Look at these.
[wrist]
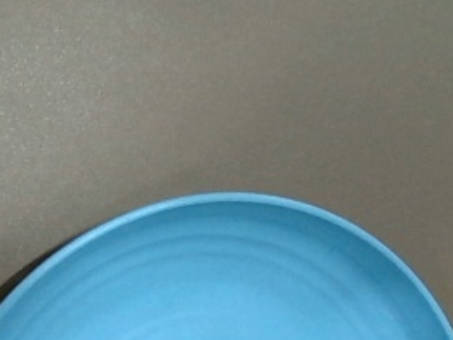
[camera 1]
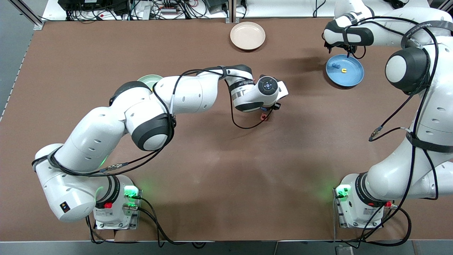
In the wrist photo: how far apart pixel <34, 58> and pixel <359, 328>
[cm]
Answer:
14.8cm
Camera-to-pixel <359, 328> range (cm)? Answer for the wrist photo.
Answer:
24.8cm
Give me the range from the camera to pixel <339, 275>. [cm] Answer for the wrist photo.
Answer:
24.2cm
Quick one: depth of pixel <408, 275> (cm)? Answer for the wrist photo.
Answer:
24.0cm
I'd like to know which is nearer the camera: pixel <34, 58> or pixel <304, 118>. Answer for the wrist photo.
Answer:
pixel <34, 58>
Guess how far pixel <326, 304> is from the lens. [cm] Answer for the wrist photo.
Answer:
24.4cm
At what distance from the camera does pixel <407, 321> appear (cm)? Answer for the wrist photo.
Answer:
24.8cm
